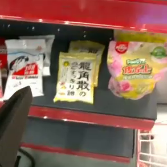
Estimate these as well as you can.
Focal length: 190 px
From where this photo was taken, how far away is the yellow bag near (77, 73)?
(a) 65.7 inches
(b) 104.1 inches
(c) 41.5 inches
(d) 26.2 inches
d
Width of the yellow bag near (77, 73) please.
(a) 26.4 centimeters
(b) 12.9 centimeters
b
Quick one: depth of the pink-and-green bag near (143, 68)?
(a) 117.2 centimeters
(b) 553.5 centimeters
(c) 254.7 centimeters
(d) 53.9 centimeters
d
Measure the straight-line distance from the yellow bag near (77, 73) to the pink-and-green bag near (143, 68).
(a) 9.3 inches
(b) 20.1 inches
a
